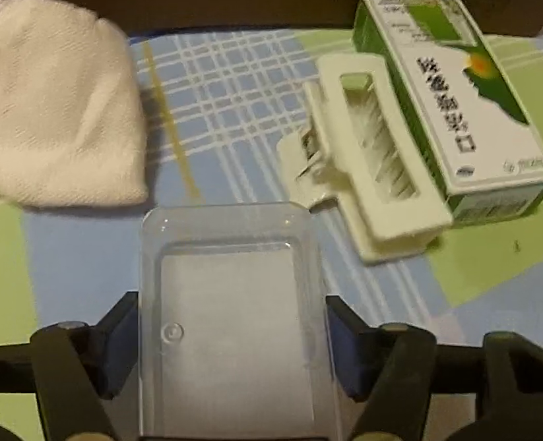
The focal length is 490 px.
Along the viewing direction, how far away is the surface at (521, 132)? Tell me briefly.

Depth: 181 millimetres.

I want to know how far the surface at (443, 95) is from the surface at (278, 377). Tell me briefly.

Best guess: 129 millimetres.

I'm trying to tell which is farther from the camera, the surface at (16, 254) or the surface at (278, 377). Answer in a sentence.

It would be the surface at (16, 254).

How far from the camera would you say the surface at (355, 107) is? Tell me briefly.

Depth: 184 millimetres.

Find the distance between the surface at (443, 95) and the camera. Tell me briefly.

Roughly 185 millimetres from the viewpoint.

